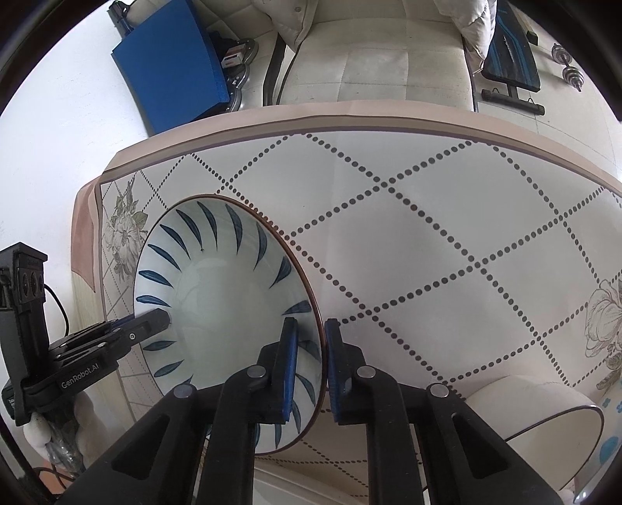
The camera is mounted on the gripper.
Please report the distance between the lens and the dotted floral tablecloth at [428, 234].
approximately 0.104 m
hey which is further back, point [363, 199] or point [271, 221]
point [271, 221]
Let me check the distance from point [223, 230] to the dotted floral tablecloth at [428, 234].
approximately 0.115 m
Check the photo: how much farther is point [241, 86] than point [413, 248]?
approximately 0.373 m
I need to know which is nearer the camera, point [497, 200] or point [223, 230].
point [497, 200]
